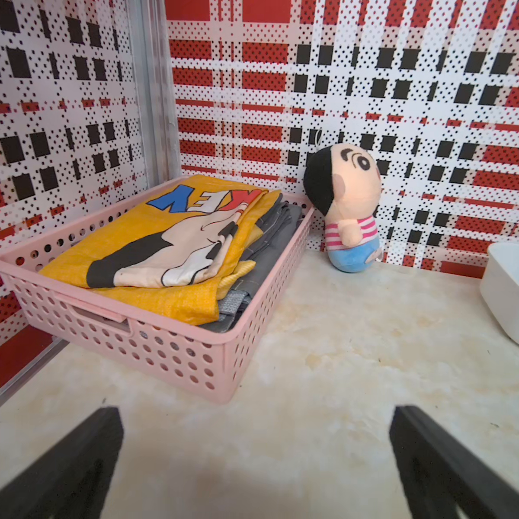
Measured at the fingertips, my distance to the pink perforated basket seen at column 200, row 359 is 14 centimetres.
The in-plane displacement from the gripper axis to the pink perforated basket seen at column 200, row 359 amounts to 4 centimetres to the left and 8 centimetres down.
